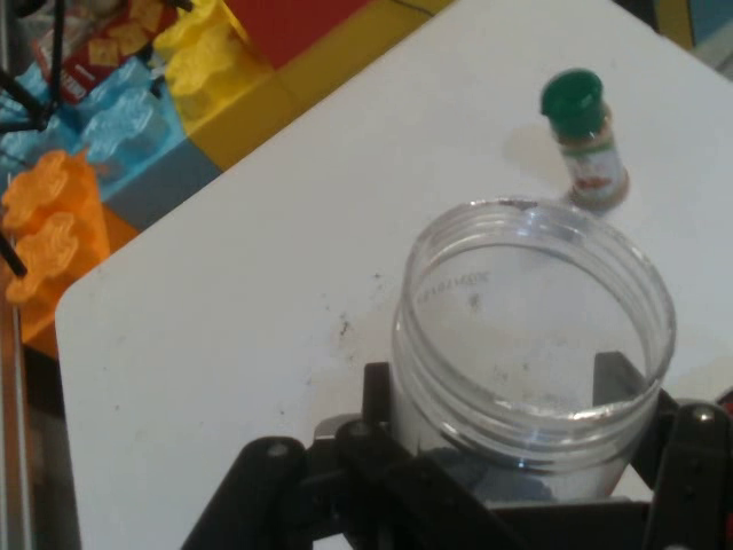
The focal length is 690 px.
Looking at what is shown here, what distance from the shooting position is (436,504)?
0.338 feet

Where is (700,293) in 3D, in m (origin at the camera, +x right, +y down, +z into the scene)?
(0.197, 0.012, 0.419)

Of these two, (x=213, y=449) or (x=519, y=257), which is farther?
(x=213, y=449)

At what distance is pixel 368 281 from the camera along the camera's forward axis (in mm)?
539

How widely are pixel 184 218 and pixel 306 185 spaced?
14.0 centimetres

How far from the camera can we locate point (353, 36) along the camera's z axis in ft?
3.028

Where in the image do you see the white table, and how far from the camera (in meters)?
(253, 298), 0.586 meters

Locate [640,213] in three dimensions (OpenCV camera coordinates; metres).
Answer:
(0.180, -0.040, 0.465)

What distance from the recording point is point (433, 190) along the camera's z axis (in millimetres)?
558

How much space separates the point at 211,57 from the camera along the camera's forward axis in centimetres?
95.3

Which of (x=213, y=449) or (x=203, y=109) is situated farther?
(x=203, y=109)

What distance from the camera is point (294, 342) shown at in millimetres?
541

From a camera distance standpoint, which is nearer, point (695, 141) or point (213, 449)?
point (695, 141)

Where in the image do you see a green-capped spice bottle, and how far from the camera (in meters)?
[586, 140], 0.426 meters

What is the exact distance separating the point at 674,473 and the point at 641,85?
1.527 ft

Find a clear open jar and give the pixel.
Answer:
(533, 345)

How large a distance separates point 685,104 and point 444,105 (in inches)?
7.61

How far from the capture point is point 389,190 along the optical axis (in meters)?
0.579

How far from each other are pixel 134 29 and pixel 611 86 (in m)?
0.771

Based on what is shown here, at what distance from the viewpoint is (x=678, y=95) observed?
19.70 inches
